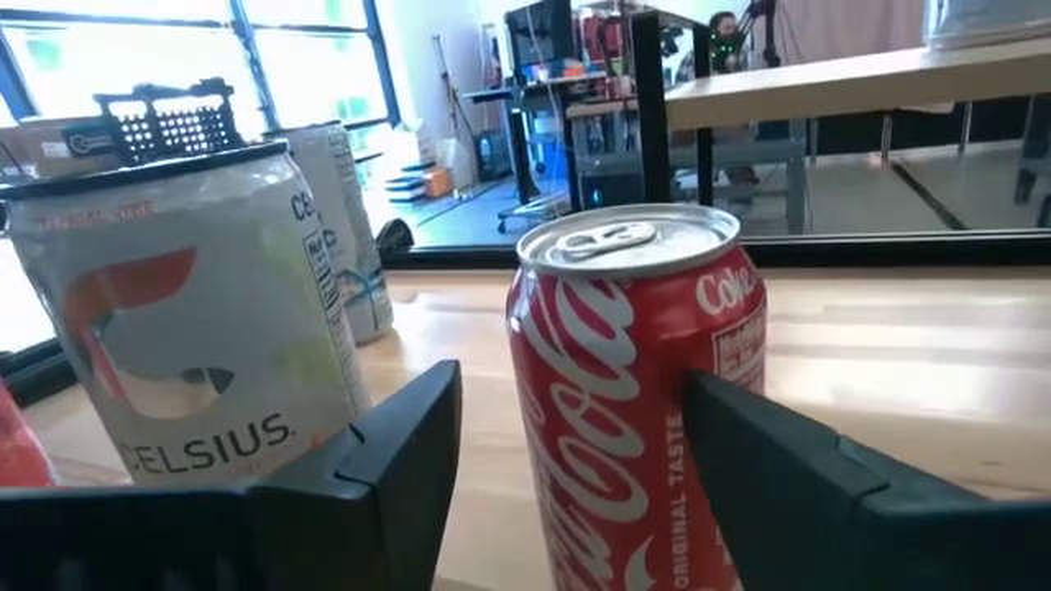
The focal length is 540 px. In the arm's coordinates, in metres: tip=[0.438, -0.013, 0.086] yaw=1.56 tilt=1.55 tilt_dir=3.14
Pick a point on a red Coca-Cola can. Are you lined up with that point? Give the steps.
Red Coca-Cola can: pixel (633, 412)
Where the gripper would land if it went straight down: (586, 385)
Error right in the picture ≈ 0.008 m
Error up in the picture ≈ -0.007 m
Picture right, in the arm's axes = (cos(yaw), sin(yaw)) = (cos(1.56), sin(1.56)) = (0.011, 1.000)
Picture up, in the arm's axes = (-sin(yaw), cos(yaw)) = (-1.000, 0.011)
Move = error right × picture right + error up × picture up = 0.008 × (0.011, 1.000) + (-0.007) × (-1.000, 0.011) = (0.007, 0.008) m
New position = tip + move = (0.438, -0.013) + (0.007, 0.008) = (0.445, -0.005) m
Length of the move = √(0.007² + 0.008²) = 0.011 m
Lined up (within 0.02 m)? 0.011 < 0.02, so yes
